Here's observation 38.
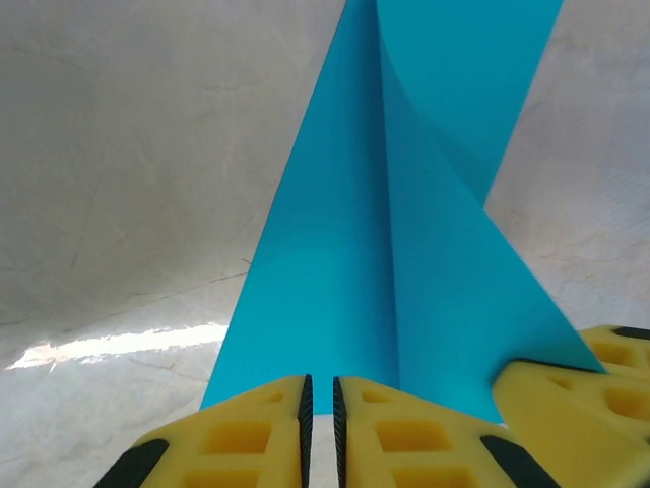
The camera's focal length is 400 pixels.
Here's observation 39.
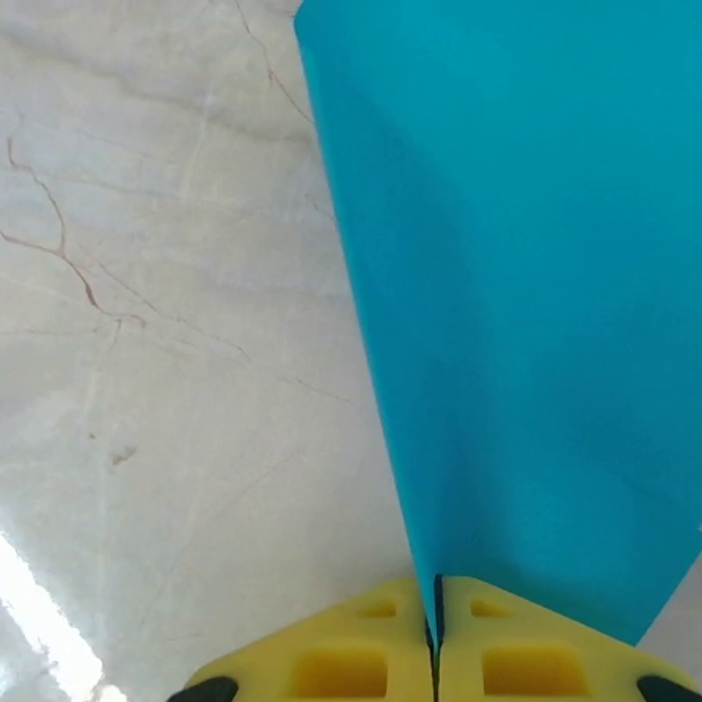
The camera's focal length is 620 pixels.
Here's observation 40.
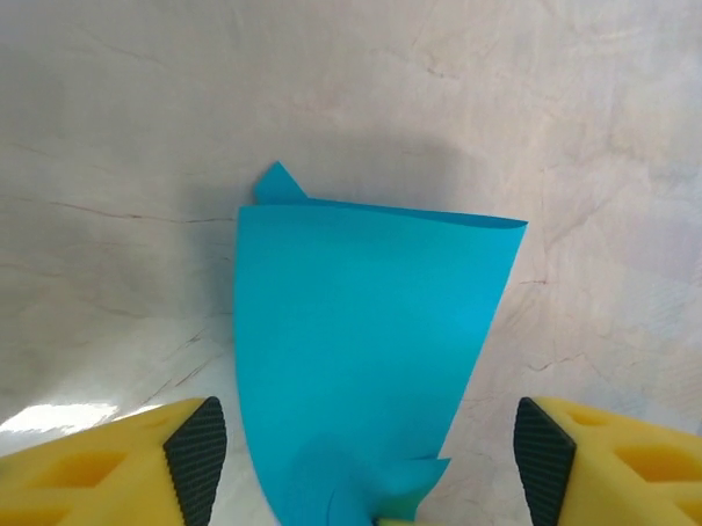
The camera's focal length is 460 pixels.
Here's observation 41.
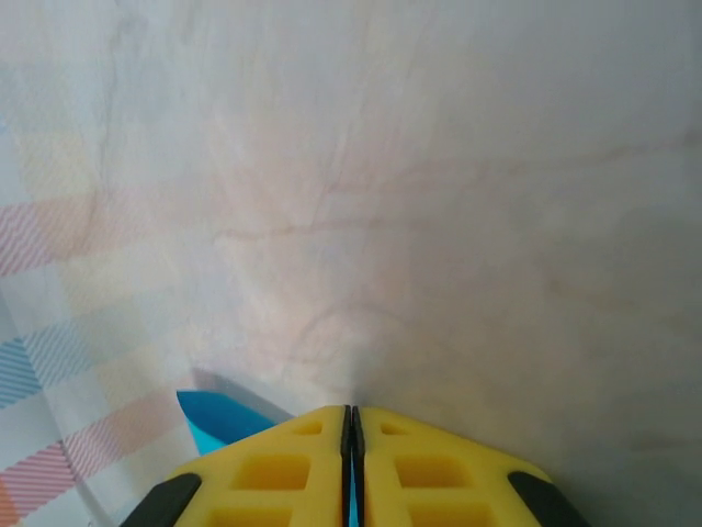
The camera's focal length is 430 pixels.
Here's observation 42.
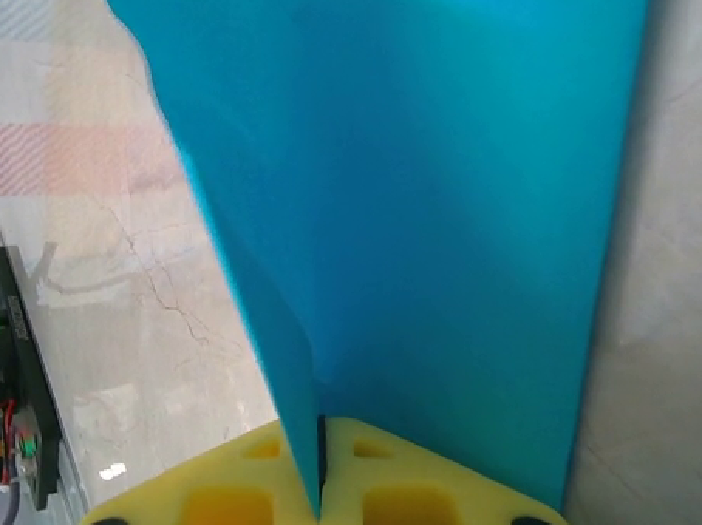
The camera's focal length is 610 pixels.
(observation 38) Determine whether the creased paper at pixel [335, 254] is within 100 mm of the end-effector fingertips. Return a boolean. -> True
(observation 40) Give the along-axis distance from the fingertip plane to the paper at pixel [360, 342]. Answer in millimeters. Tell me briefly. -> Around 52 mm forward.
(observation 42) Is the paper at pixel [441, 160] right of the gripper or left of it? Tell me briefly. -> Right, that's it.
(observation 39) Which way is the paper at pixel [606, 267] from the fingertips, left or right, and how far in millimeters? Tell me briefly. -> For the paper at pixel [606, 267]: 31 mm to the right.
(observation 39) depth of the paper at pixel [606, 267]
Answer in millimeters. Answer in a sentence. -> I'd say 111 mm.
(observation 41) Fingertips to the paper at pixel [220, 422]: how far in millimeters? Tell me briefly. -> Approximately 55 mm.
